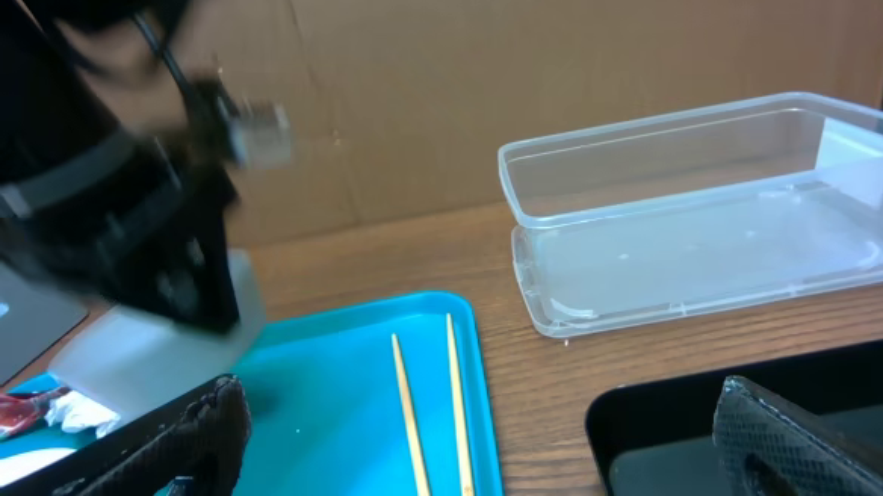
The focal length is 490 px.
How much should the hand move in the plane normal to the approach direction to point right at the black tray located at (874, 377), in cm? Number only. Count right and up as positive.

22.1, -12.2

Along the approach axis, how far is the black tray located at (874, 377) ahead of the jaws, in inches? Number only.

5.6

